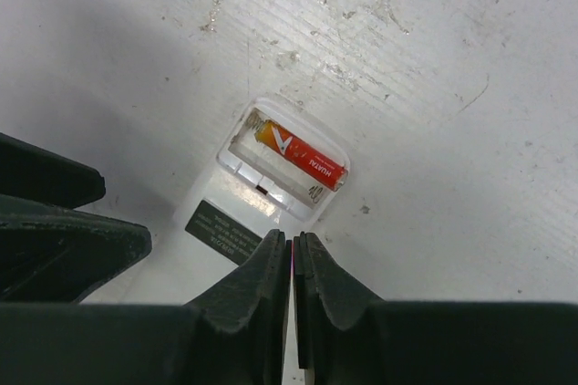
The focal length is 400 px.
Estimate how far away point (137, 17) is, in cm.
17.9
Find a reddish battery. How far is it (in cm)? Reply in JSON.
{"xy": [300, 153], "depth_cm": 16.4}
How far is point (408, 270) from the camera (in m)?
0.19
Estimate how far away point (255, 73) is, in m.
0.18
